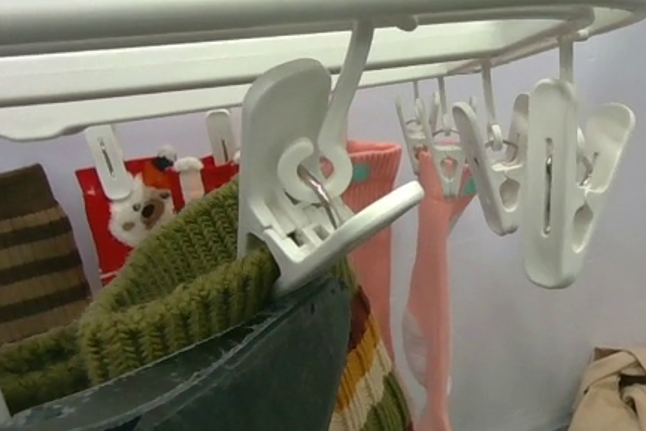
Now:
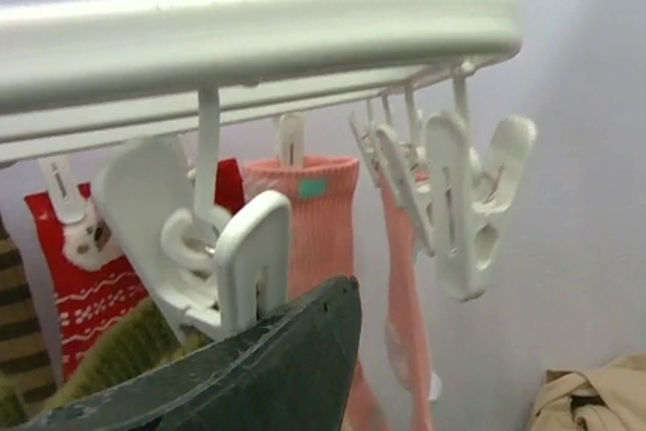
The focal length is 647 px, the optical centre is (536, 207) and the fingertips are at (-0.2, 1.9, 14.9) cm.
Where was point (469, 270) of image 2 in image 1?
[563, 254]
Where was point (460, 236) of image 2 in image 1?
[558, 216]
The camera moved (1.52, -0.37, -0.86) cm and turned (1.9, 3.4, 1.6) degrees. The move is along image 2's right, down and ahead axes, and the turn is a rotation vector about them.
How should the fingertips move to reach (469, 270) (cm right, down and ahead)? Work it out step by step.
Same point in image 1: (563, 254)
Lens distortion: small
With the camera's turn undone = (563, 254) rotated by (-1.9, -3.4, -1.6) degrees = (526, 275)
Disparity in x = 526 - 469 = 57 px
Pixels from centre = 526 - 536 = -10 px
Depth = (focal length * move right - pixels from centre * move ahead) / disparity = (647 * 1.52 - (-10) * (-0.86)) / 57 = (983.44 - 8.6) / 57 = 974.84 / 57 = 17.1 cm
Right of the camera = (x - centre x) * depth / focal length = (469 - 536) * 17.1 / 647 = -1.8 cm
Down from the camera = (y - centre y) * depth / focal length = (270 - 207) * 17.1 / 647 = 1.7 cm
Offset = (right, down, depth) - fingertips = (-1.8, 1.7, 17.1) - (-0.2, 1.9, 14.9) = (-1.6, -0.2, 2.2) cm
Between the fingers? no
